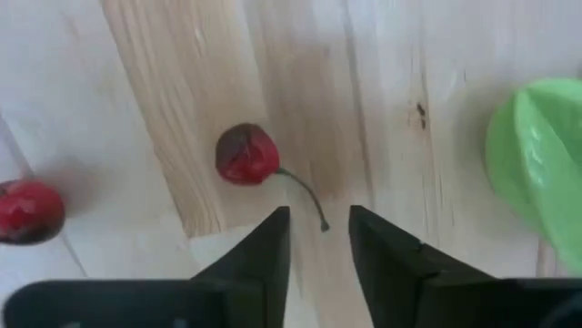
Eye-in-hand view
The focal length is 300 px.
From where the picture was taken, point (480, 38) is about 109 mm away.
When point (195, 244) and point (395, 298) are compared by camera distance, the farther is point (195, 244).
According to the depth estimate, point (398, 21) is 104 mm from the camera.
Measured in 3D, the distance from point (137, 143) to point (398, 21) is 103 mm.
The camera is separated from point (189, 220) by 117 mm.
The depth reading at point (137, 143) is 106 mm.
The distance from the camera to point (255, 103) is 107 mm.
